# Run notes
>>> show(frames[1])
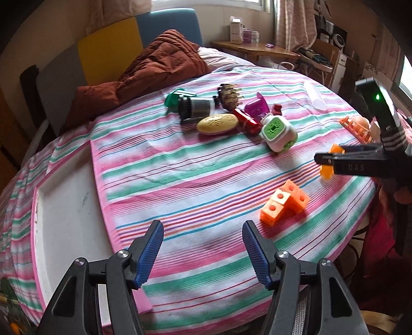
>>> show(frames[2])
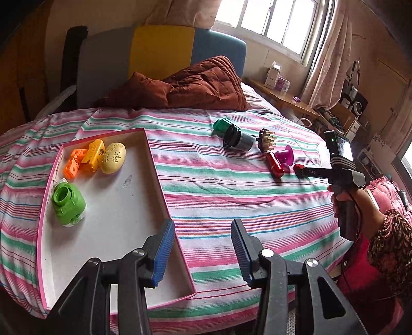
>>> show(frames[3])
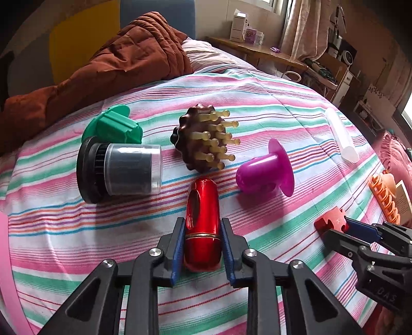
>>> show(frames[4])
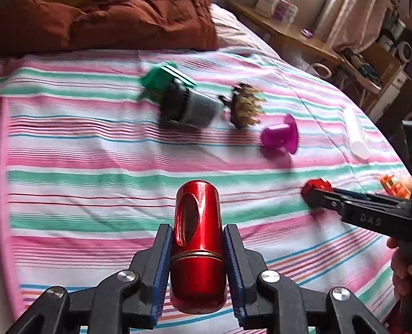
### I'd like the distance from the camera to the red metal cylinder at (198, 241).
10.3 centimetres

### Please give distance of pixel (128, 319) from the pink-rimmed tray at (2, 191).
14.9 centimetres

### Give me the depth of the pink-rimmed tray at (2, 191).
13.1 centimetres

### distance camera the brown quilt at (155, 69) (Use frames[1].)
36.7 centimetres

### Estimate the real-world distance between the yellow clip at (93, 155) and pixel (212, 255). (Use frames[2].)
24.9 centimetres

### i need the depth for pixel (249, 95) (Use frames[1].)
35.5 centimetres

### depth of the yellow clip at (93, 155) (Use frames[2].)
22.6 centimetres

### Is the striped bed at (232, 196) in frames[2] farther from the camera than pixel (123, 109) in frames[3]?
yep

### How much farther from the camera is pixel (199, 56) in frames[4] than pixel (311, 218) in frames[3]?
28.4 centimetres

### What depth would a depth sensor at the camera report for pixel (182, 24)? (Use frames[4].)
41.4 centimetres

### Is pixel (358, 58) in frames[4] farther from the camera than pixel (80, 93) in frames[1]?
yep

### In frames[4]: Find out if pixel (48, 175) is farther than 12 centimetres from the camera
yep

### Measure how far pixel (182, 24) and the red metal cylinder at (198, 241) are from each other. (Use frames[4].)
44.7 centimetres

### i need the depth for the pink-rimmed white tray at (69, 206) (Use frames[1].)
19.7 centimetres

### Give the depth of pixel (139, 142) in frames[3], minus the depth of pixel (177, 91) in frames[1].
-15.9 centimetres

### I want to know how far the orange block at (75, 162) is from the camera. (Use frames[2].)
21.4 centimetres

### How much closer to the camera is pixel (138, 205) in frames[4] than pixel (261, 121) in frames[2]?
33.4 centimetres

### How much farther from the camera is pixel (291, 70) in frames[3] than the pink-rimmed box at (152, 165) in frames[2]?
46.1 centimetres

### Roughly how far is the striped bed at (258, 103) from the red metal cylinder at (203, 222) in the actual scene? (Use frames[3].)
23.9 centimetres

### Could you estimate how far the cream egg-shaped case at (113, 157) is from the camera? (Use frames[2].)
22.4 centimetres

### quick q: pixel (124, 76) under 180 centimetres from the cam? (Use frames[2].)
yep

